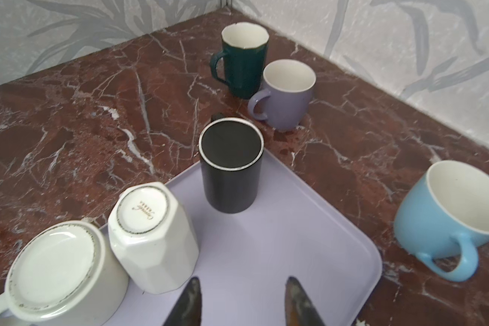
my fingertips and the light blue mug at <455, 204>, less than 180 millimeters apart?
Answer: no
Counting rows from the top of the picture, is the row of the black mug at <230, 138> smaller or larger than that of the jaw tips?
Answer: The row number is smaller for the black mug at <230, 138>.
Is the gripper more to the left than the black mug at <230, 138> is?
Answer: no
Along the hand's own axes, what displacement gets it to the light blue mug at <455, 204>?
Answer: It's 262 millimeters right, 113 millimeters down and 186 millimeters forward.
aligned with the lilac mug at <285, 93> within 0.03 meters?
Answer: no
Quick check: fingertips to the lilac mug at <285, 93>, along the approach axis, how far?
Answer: That'd be 327 millimeters.
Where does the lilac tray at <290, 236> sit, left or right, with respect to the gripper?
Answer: Pretty sure it's right.
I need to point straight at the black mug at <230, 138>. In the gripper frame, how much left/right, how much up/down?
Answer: To line the gripper up with the black mug at <230, 138> in its own frame, it should move 15 millimeters left and 48 millimeters down.
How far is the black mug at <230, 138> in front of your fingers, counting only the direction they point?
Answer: 220 millimeters more.
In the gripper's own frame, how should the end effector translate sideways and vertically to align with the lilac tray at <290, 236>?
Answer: In the gripper frame, pointing the fingers straight at the lilac tray at <290, 236> calls for a shift of 64 millimeters right and 166 millimeters down.
